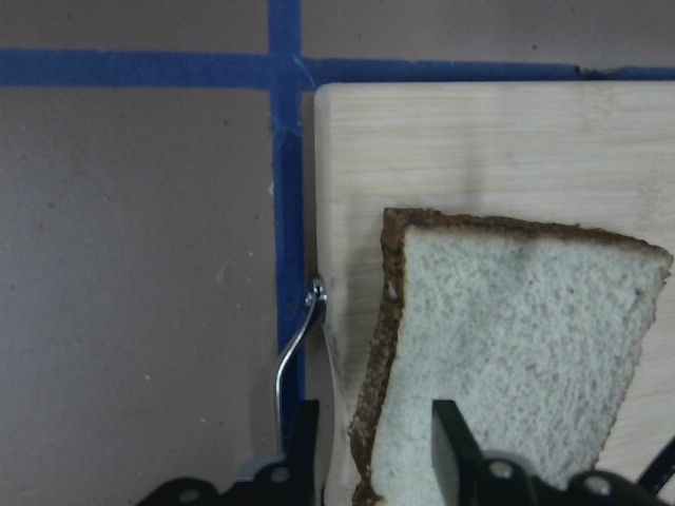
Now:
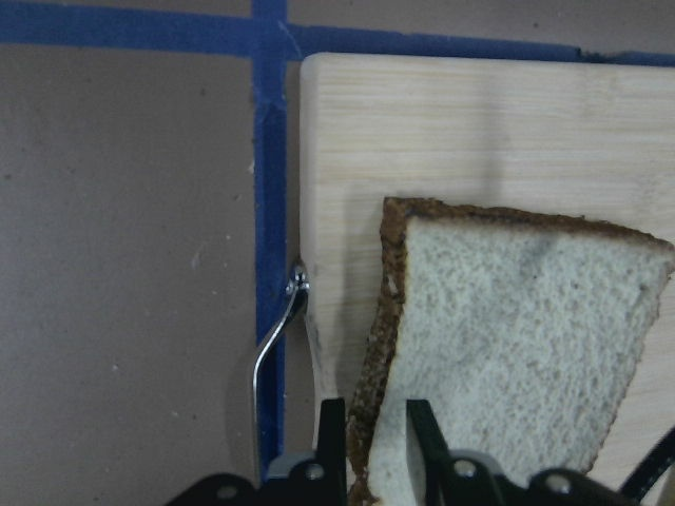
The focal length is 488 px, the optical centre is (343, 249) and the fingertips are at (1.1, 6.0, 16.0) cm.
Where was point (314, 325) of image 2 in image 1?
[332, 333]
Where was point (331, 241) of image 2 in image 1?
[347, 256]
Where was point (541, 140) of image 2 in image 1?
[542, 155]
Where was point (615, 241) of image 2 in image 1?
[608, 248]
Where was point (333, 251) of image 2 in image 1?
[350, 264]
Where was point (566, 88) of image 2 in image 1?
[565, 104]
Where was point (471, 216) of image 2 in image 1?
[467, 225]
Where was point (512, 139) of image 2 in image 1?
[514, 155]
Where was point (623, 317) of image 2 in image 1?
[620, 321]
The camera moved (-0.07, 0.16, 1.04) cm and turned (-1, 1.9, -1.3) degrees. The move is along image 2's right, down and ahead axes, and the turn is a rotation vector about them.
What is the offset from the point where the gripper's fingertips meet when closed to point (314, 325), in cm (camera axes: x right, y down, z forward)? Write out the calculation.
Match in image 1: (332, 333)
Lens distortion: small
Without the rotation = (332, 333) rotated by (1, -1.9, 1.3) degrees = (314, 324)
Shift in y = 324 - 325 = -1 px, too small to triangulate
Depth by eye: about 15.4 cm
Right of the camera = (x - centre x) * depth / focal length = (314 - 343) * 15.4 / 488 = -0.9 cm
Down from the camera = (y - centre y) * depth / focal length = (325 - 249) * 15.4 / 488 = 2.4 cm
Offset = (right, down, depth) - fingertips = (-0.9, 2.4, 15.4) - (1.1, 6.0, 16.0) = (-2.0, -3.6, -0.6) cm
Between the fingers? no
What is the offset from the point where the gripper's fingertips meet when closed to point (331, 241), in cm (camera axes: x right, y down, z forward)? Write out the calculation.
Match in image 1: (347, 256)
Lens distortion: small
Without the rotation = (347, 256) rotated by (1, -1.9, 1.3) degrees = (331, 247)
Shift in y = 247 - 241 = 6 px, too small to triangulate
Depth by eye: about 14.6 cm
Right of the camera = (x - centre x) * depth / focal length = (331 - 343) * 14.6 / 488 = -0.4 cm
Down from the camera = (y - centre y) * depth / focal length = (241 - 249) * 14.6 / 488 = -0.2 cm
Offset = (right, down, depth) - fingertips = (-0.4, -0.2, 14.6) - (1.1, 6.0, 16.0) = (-1.5, -6.2, -1.4) cm
Between the fingers? no
